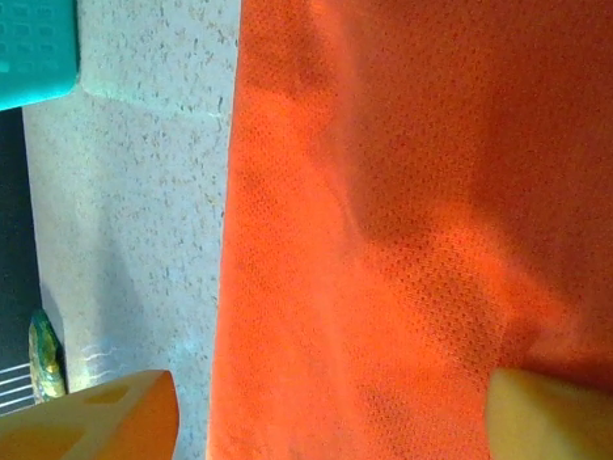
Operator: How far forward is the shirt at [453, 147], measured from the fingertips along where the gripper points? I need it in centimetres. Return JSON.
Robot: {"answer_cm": 2.4}
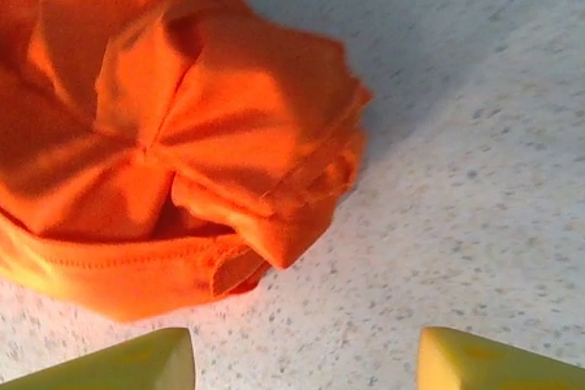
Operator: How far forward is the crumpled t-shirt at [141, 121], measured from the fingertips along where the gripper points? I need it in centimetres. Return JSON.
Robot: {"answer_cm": 13.3}
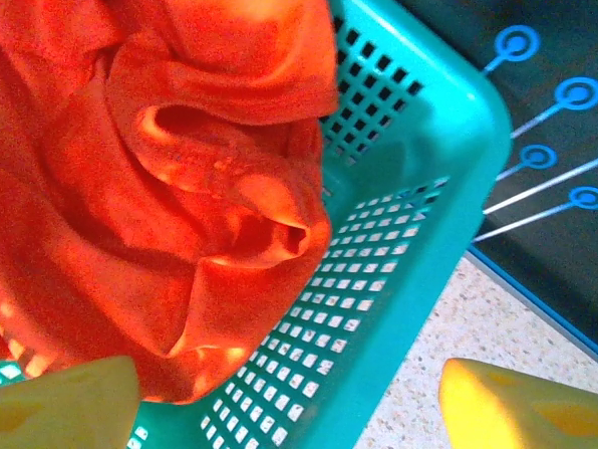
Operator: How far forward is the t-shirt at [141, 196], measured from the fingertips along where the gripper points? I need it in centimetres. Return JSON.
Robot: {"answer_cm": 10.6}
